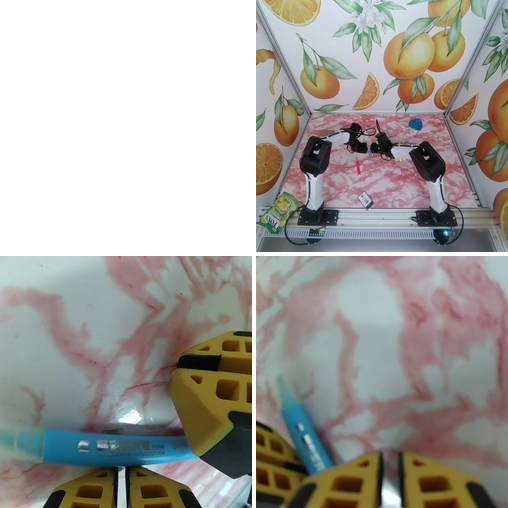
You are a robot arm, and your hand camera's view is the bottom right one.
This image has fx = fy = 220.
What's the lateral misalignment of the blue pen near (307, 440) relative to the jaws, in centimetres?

Left by 5 cm.

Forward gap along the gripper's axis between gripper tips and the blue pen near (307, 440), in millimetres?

17 mm.

